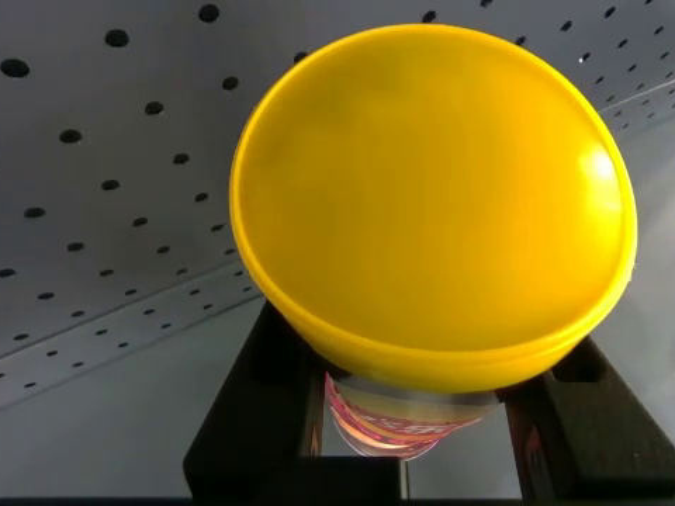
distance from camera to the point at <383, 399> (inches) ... 3.2
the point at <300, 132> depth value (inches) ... 3.1
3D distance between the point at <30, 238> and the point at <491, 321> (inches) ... 7.6
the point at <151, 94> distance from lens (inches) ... 6.5
